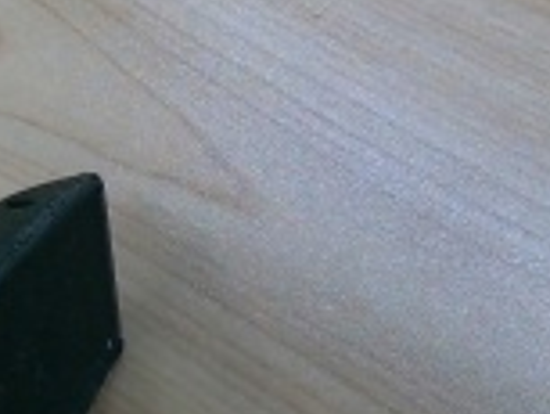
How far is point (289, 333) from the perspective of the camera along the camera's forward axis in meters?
0.101

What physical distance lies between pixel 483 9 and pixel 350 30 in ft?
0.071

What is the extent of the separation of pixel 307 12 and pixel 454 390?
63 mm

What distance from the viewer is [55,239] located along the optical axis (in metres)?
0.079

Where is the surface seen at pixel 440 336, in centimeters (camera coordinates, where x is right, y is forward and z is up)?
(2.1, 9.9, -1.7)

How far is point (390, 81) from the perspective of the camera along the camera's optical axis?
0.382 feet

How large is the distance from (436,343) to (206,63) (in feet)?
0.180

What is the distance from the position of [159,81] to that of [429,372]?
59 mm

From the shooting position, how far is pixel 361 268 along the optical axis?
104 millimetres

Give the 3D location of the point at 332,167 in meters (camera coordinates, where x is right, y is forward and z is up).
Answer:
(0.008, 0.111, 0.006)

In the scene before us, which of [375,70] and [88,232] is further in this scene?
[375,70]

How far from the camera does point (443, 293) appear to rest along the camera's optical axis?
3.98 inches

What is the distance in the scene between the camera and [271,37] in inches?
4.80

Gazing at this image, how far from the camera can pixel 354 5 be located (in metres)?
0.123

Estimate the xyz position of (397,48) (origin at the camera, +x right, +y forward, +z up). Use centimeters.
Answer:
(1.9, 11.9, 2.4)

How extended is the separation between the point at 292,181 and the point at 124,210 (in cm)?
2.4

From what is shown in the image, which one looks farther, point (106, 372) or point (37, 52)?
point (37, 52)

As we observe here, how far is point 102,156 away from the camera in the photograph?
11.6cm

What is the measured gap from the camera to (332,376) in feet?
0.322

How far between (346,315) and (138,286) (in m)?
0.028

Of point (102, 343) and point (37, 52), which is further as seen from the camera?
point (37, 52)
